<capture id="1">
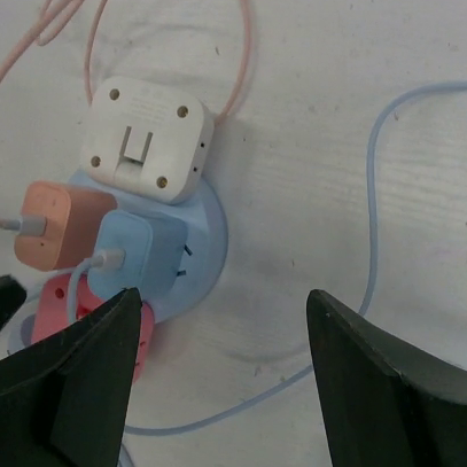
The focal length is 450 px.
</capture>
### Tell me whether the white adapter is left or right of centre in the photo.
Left

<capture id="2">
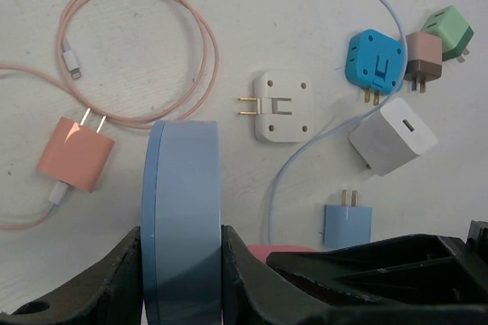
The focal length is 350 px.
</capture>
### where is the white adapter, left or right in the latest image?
Right

